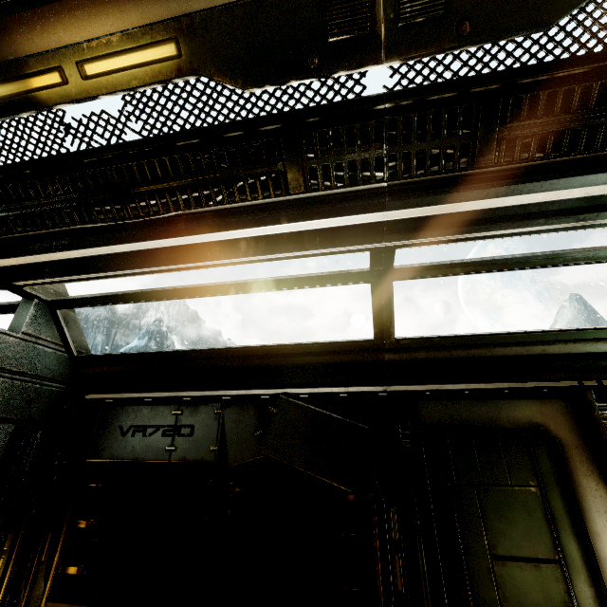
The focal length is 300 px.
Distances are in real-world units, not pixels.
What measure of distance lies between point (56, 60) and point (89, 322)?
51.3 meters

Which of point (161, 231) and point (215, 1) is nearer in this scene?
point (215, 1)

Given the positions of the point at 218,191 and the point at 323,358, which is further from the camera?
the point at 323,358

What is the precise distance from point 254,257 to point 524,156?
191 centimetres

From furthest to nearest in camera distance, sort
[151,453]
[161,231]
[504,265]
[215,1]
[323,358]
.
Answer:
[151,453]
[323,358]
[504,265]
[161,231]
[215,1]

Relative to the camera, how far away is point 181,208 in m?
2.12

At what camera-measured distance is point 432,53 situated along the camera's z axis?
157cm

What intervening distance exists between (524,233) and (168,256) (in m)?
2.76

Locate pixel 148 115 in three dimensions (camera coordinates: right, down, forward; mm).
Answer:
(-987, -1198, 1932)

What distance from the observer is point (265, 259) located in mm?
2541

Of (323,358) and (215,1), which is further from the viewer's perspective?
(323,358)

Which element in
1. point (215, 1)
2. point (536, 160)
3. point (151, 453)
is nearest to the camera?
point (215, 1)

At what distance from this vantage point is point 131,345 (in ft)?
124

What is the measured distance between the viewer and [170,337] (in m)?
42.2

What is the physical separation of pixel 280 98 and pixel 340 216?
0.79 meters

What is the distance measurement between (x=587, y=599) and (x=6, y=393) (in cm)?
519

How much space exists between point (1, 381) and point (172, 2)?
135 inches

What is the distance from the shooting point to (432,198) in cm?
192

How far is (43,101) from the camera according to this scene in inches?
74.5

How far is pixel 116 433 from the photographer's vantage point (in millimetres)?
3492

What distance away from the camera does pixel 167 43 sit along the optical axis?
5.53 feet

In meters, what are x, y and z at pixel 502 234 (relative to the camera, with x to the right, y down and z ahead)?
(1.46, -0.50, 2.23)

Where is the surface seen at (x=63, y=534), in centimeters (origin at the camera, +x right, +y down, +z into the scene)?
(-248, 238, 313)
